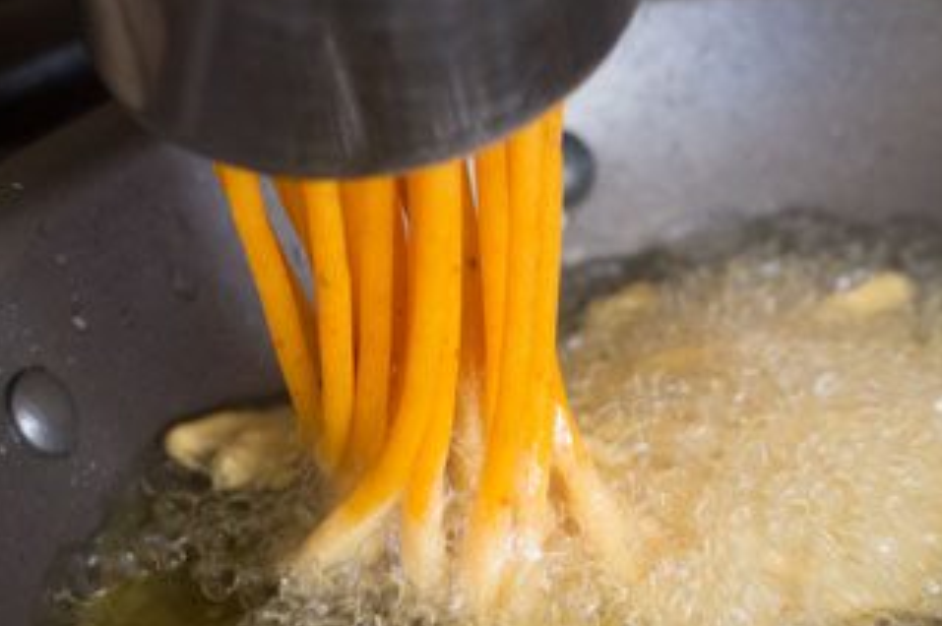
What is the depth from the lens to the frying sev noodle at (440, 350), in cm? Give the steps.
Edges: (412, 170), (481, 595)
Physical size across the view ≈ 5.7 cm
Size in pixels = √((481 − 412)² + (595 − 170)²) = 431 px
Focal length ≈ 3870 px
Distance = focal length × physical size ÷ size in pixels = 3870 × 5.7 ÷ 431 = 51.2 cm
